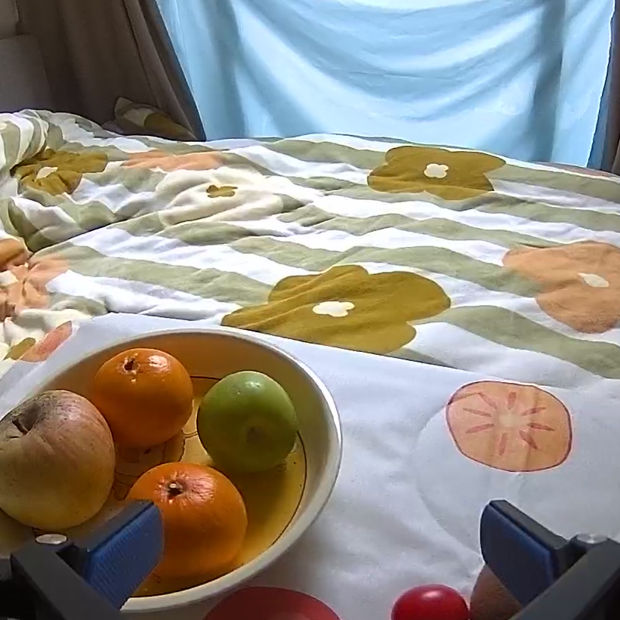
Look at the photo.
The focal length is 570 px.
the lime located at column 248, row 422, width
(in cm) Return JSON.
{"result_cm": 5.1}
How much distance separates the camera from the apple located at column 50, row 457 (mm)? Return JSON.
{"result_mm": 239}
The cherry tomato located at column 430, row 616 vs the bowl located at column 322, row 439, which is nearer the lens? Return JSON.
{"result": "cherry tomato"}
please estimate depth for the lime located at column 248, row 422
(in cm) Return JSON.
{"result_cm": 27.8}
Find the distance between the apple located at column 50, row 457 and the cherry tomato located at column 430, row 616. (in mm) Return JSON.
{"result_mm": 184}
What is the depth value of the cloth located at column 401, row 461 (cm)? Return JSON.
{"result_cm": 31.6}
